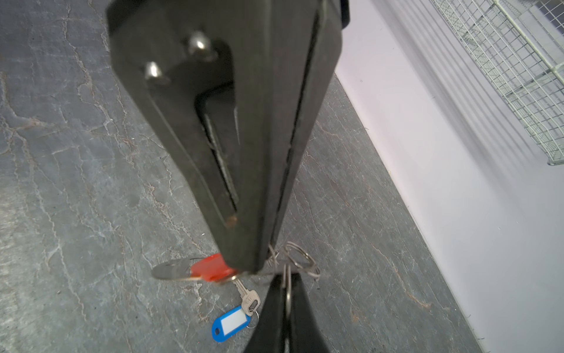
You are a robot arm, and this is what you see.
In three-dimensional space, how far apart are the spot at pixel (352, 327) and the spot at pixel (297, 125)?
36.1 centimetres
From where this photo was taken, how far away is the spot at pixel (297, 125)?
6.2 centimetres
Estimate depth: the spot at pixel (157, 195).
24.9 centimetres
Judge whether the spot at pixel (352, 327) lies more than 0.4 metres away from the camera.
Nope
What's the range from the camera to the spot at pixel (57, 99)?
23.8 centimetres
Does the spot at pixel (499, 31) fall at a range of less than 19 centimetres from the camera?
Nope
